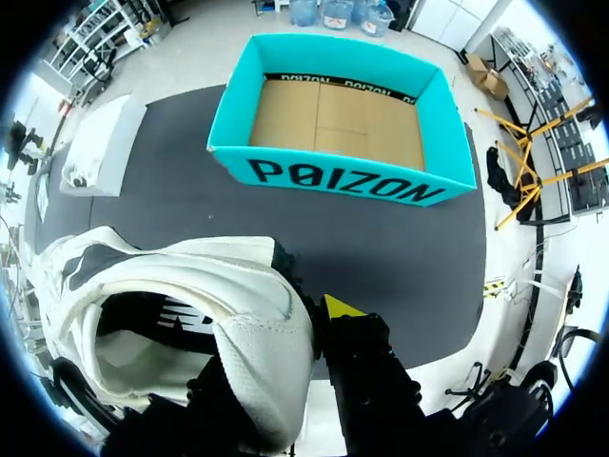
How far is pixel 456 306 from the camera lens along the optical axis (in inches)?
14.46

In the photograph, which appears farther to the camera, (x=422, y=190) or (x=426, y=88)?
(x=426, y=88)

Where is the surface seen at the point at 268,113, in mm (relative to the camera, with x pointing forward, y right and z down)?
(389, -82, -243)

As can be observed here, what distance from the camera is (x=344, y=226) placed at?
0.378m

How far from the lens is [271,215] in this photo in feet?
1.237

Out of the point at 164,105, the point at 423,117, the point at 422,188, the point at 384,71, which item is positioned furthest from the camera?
the point at 164,105

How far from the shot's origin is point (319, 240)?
375 millimetres

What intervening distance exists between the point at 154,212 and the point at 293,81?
0.454m

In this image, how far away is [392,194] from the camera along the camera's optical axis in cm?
33.7

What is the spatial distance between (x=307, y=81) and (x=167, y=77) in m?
0.495

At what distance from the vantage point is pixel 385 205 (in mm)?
383

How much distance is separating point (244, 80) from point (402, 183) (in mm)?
323

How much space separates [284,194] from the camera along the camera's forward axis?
381mm

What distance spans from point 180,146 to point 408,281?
60.1 centimetres

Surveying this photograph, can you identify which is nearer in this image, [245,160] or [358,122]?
[245,160]

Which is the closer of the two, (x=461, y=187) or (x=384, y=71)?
(x=461, y=187)

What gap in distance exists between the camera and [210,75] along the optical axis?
0.412 m

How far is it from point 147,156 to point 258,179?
1.160 feet

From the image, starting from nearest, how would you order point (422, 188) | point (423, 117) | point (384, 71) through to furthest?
point (422, 188)
point (384, 71)
point (423, 117)

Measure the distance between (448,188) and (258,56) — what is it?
17.43 inches

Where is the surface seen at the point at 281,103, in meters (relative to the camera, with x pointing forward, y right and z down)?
(0.392, -0.056, -0.272)

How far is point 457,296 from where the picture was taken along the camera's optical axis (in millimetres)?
369

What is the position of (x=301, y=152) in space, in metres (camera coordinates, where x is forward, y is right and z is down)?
(0.225, -0.006, -0.084)
